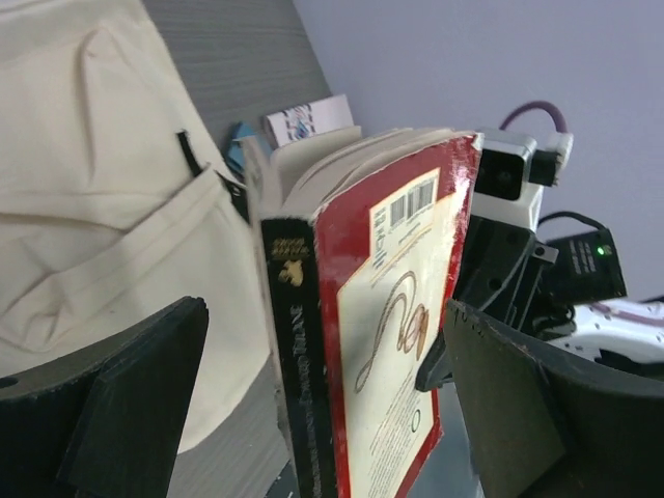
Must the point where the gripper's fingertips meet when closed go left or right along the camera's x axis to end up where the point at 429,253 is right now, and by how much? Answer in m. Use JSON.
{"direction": "right", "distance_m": 0.046}

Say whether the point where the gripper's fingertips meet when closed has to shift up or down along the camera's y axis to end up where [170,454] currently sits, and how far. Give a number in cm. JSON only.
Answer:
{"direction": "down", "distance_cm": 4.0}

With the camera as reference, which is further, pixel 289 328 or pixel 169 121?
pixel 169 121

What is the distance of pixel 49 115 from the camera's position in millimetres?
314

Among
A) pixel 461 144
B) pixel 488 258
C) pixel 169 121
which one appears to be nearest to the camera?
pixel 461 144

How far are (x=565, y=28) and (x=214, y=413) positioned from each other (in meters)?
0.755

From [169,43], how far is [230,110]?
0.109 meters

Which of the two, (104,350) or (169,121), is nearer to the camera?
(104,350)

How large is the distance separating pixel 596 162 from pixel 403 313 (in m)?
0.707

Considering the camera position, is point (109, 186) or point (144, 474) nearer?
point (144, 474)

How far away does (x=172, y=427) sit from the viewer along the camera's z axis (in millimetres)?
116

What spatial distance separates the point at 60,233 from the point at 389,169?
29.5cm

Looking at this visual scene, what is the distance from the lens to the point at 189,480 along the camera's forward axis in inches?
15.68

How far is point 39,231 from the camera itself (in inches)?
11.96

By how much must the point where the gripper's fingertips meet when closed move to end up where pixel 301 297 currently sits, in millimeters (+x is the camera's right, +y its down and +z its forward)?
(-5, -6, -43)

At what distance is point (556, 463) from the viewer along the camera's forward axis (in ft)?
0.246

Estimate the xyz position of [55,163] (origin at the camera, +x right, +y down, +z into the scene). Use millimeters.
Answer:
(-217, -69, 315)

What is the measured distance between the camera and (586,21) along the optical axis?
63.3 centimetres

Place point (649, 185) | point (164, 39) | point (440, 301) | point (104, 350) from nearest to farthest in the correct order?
1. point (104, 350)
2. point (440, 301)
3. point (164, 39)
4. point (649, 185)

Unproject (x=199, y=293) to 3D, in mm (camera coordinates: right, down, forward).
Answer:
(-137, 43, 419)

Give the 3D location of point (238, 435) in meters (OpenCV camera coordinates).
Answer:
(-0.107, 0.207, 0.456)

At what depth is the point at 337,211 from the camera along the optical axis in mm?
107

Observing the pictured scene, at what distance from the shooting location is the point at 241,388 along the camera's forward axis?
43.2 cm

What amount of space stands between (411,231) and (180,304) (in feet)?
0.283

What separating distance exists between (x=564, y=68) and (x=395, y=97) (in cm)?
29.4

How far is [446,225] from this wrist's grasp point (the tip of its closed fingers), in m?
0.074

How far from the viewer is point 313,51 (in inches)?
31.60
